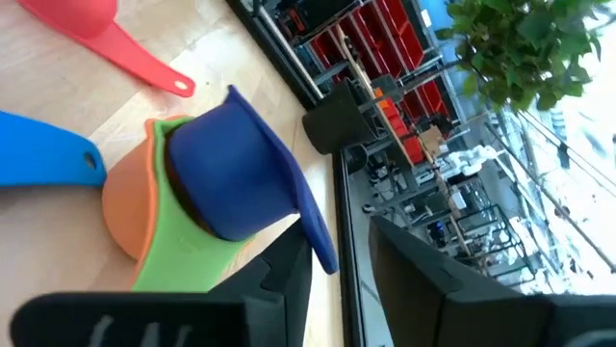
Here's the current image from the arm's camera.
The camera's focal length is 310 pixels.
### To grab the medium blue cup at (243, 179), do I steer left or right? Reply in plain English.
The medium blue cup at (243, 179) lies to the gripper's left.

